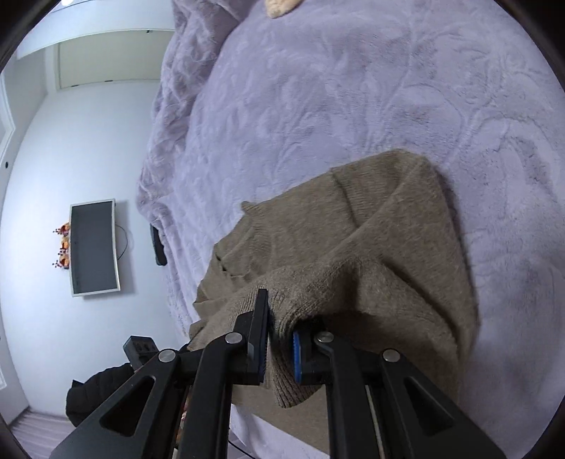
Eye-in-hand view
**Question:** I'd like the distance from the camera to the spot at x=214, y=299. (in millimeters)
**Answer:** 332 mm

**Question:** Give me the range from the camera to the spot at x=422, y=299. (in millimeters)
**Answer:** 77 mm

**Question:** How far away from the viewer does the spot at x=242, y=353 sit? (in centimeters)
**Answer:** 7.0 cm

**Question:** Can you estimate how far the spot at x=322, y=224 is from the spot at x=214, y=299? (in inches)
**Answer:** 10.0 in

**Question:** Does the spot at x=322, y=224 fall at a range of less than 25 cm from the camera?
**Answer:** Yes

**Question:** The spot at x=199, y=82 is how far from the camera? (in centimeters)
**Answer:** 38.5 cm

